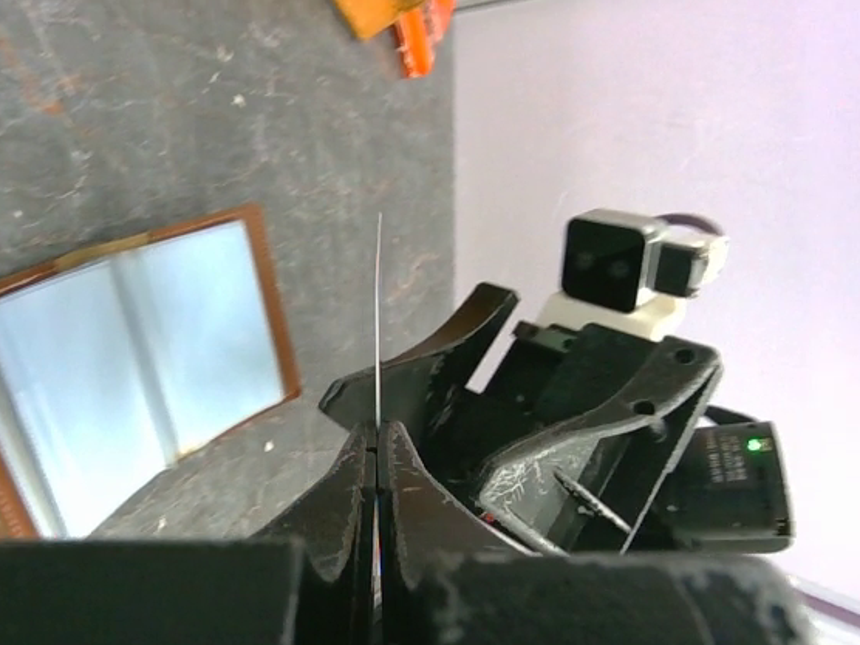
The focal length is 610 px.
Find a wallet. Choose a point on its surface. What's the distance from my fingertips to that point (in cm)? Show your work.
Where the fingertips would meet: pixel (376, 440), depth ≈ 14.9 cm
Wallet: pixel (82, 370), depth ≈ 22.7 cm
Ahead = object depth - fingertip depth = 22.7 - 14.9 = 7.8 cm
Right of the fingertips ≈ -11.2 cm
Down from the fingertips ≈ -1.6 cm
Distance = √(ahead² + right² + down²) = √(7.8² + (-11.2)² + (-1.6)²) = 13.7 cm
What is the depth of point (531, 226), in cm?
80.4
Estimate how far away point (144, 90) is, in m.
0.274
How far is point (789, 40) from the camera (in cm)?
70.9
